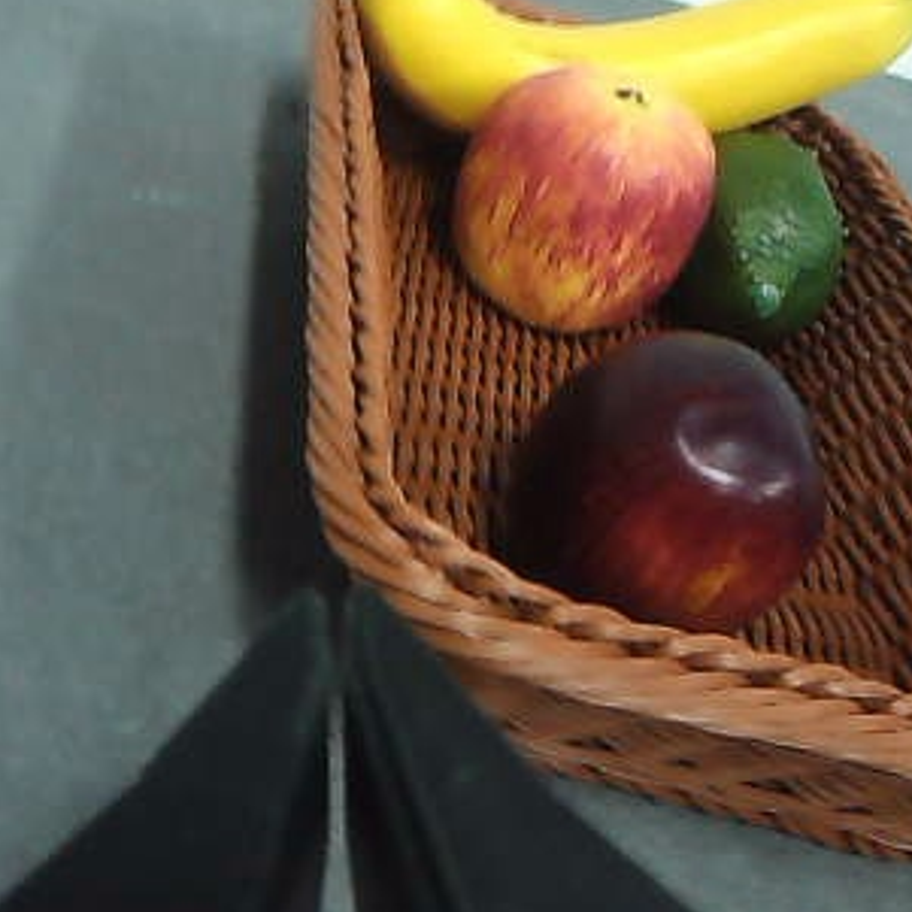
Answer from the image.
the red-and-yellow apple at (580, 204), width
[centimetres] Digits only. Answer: 6.6
